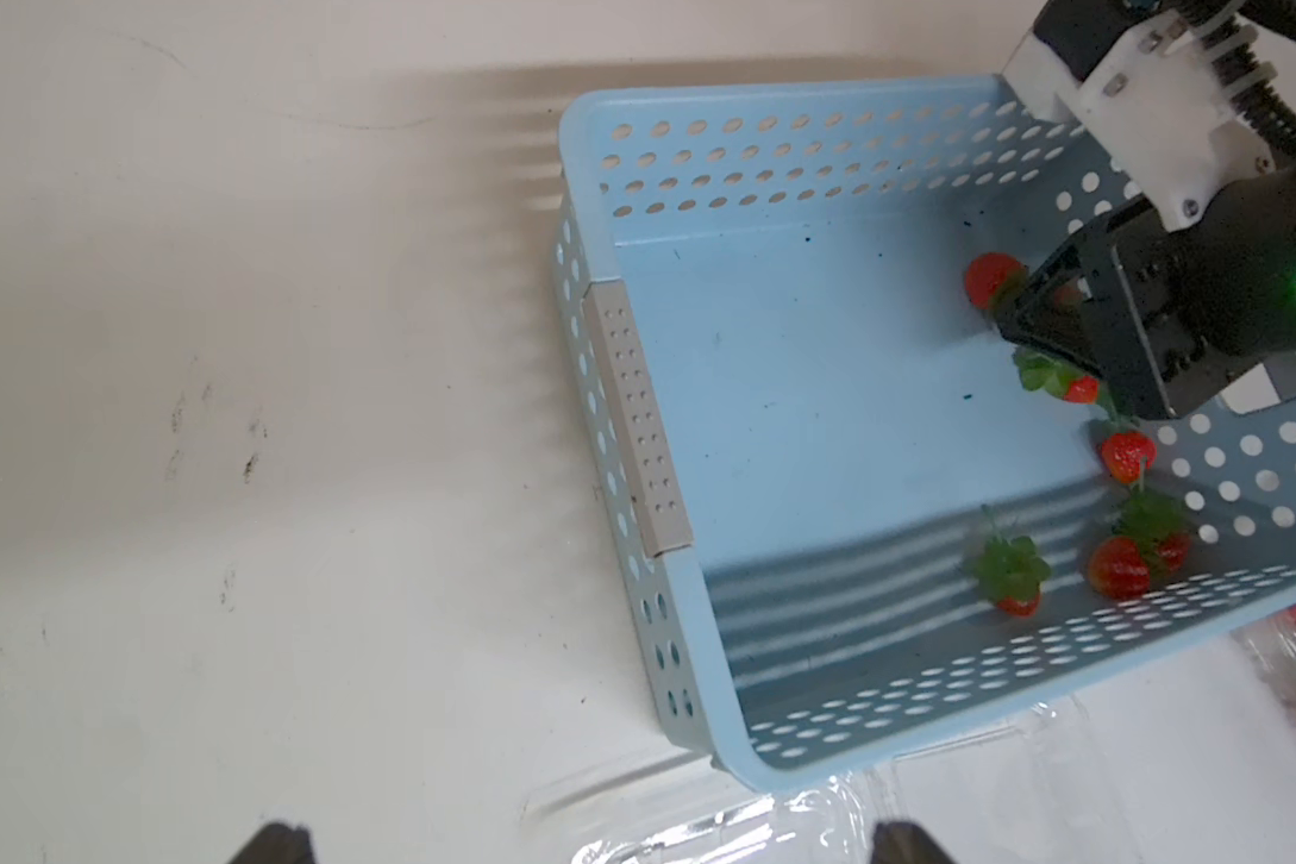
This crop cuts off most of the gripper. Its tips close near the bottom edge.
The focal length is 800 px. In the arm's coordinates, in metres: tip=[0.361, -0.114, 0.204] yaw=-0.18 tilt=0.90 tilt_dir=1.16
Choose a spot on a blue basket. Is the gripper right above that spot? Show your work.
Blue basket: at (776, 223)
Going straight down, the gripper lands at: (436, 805)
Error right in the image: about 0.139 m
Error up in the image: about 0.232 m
Image right, in the arm's axes = (cos(yaw), sin(yaw)) = (cos(-0.18), sin(-0.18)) = (0.984, -0.179)
Image up, in the arm's axes = (-sin(yaw), cos(yaw)) = (0.179, 0.984)
Move = error right * image right + error up * image up = 0.139 * (0.984, -0.179) + 0.232 * (0.179, 0.984) = (0.178, 0.203) m
New position = tip + move = (0.361, -0.114) + (0.178, 0.203) = (0.539, 0.089) m
Length of the move = sqrt(0.178^2 + 0.203^2) = 0.270 m
Lined up (within 0.02 m)? 0.270 >= 0.02, so no
